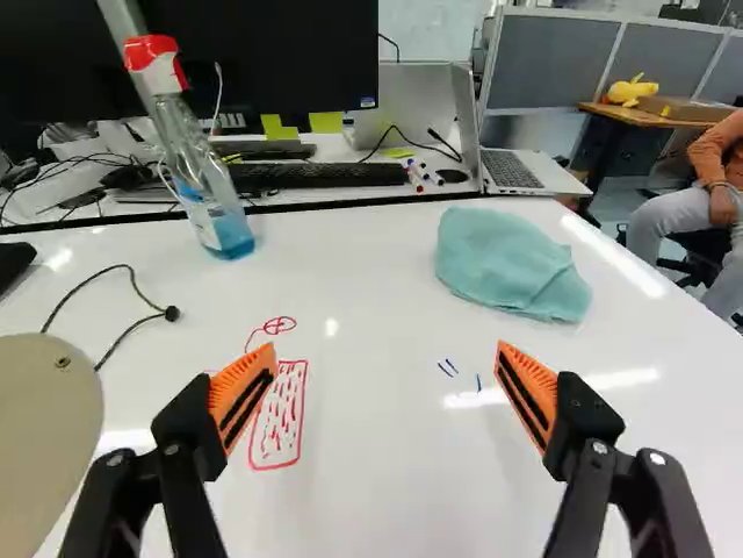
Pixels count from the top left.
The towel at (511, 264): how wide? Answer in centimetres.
18.8 cm
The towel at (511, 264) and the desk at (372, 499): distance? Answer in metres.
0.299 m
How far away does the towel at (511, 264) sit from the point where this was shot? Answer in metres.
0.358 m
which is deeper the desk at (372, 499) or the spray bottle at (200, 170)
The spray bottle
